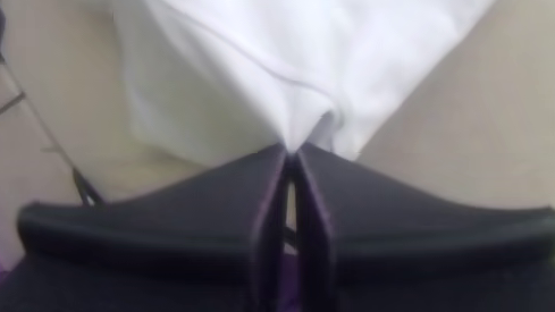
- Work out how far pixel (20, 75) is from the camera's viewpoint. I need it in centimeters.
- I'd say 29.7cm.
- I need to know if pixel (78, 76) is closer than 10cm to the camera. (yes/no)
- no
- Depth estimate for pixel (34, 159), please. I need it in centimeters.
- 32.8cm or so.
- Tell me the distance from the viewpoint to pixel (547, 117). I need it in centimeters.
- About 15.6cm from the camera.
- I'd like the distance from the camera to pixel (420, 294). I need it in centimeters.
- Pixel (420, 294) sits about 4.0cm away.
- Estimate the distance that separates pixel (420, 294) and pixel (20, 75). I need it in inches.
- I'd say 14.4in.
